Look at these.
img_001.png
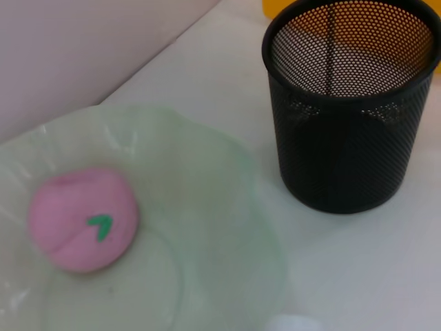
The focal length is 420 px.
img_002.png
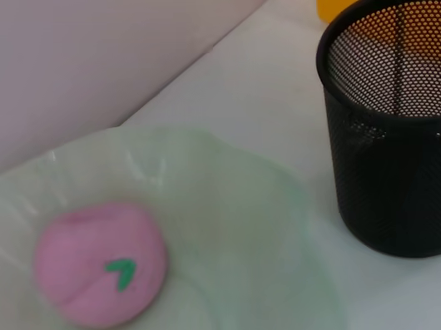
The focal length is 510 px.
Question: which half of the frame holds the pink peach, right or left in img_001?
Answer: left

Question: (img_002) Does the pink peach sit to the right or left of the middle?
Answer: left

